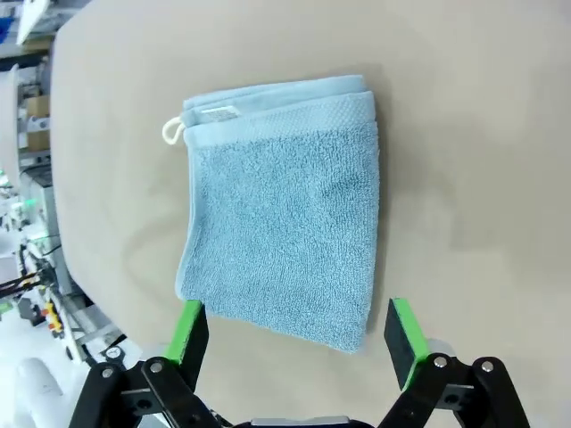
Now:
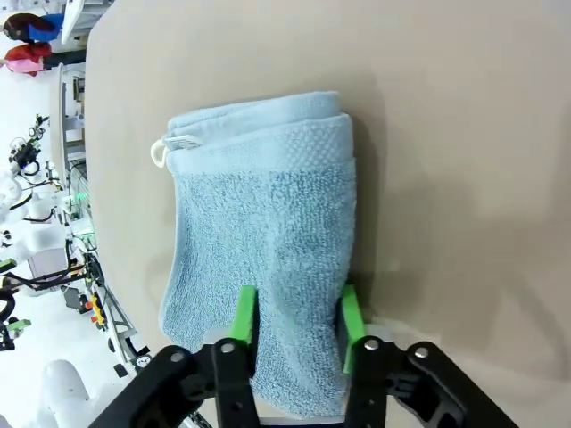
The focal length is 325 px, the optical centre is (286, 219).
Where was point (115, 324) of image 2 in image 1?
[72, 330]
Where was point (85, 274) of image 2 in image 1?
[38, 281]
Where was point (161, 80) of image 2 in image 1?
[148, 76]
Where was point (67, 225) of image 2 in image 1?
[20, 230]
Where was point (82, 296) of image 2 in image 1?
[35, 306]
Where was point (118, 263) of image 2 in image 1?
[88, 253]
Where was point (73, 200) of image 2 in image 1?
[23, 206]
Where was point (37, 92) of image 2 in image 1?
out of view
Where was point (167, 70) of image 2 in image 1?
[156, 67]
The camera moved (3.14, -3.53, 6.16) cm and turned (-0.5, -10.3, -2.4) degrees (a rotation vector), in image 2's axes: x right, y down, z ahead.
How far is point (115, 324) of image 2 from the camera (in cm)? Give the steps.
Same point in image 1: (72, 330)
Lens distortion: too large to triangulate
Depth ≈ 172.9 cm
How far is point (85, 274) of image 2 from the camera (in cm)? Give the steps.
Same point in image 1: (38, 281)
Lens distortion: too large to triangulate
Depth ≈ 187.9 cm
